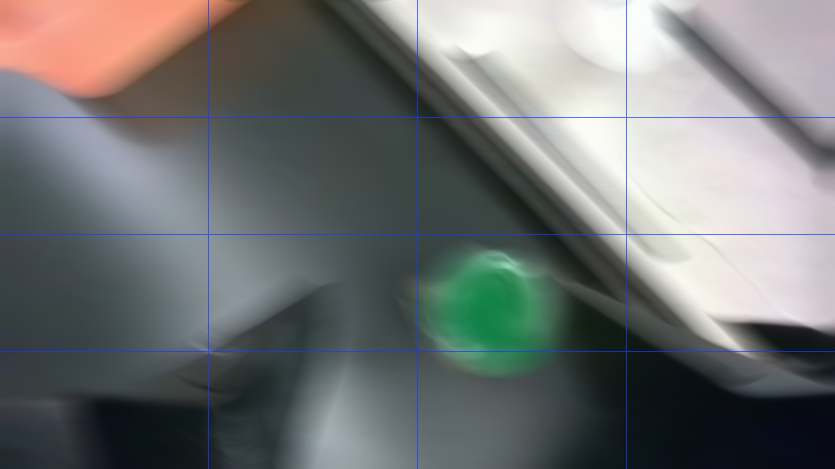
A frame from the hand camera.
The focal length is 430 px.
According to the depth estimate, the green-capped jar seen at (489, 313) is 16.1 cm from the camera.
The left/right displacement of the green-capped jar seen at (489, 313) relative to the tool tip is 1.8 cm to the right.
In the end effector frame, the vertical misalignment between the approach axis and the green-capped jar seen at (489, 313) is 3.0 cm down.
